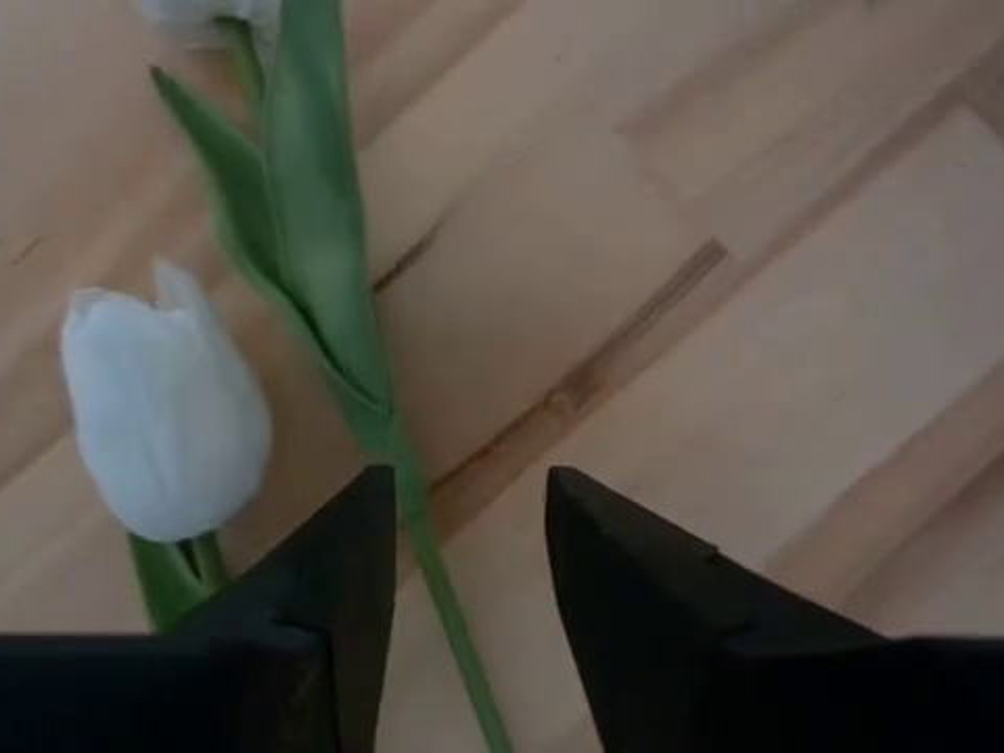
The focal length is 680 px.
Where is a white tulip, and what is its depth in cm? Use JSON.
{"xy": [166, 408], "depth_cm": 11.8}
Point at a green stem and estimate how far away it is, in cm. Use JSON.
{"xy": [442, 597], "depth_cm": 13.4}
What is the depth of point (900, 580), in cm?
12.9
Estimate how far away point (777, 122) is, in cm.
12.8
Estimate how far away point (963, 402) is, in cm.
12.7
